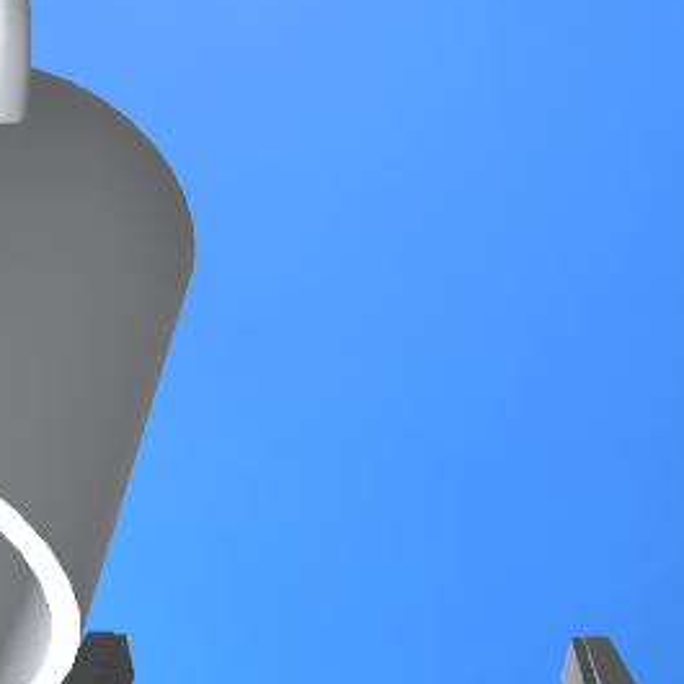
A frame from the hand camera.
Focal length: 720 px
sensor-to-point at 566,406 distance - 7 inches
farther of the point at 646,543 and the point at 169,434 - the point at 646,543
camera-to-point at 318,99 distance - 5 inches
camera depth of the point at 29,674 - 4 inches
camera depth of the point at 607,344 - 6 inches
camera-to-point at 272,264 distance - 6 inches
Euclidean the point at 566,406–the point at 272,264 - 3 inches
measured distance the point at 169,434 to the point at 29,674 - 4 inches
